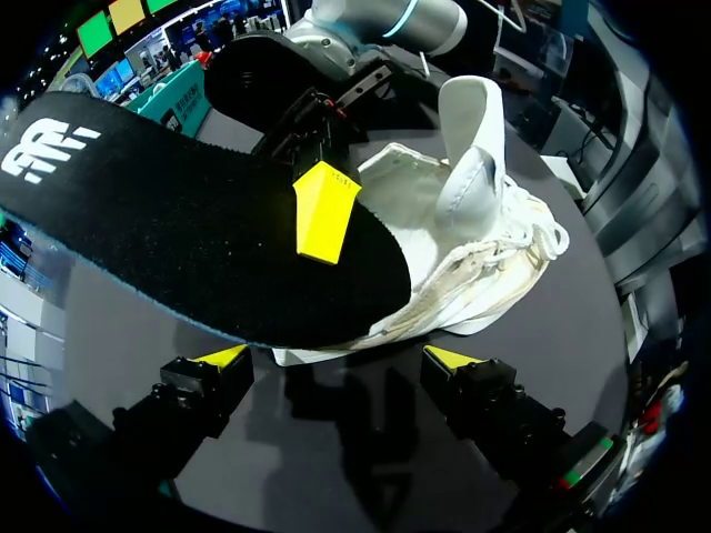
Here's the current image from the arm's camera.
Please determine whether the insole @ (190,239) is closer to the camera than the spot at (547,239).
yes

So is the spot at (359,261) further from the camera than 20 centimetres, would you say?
no

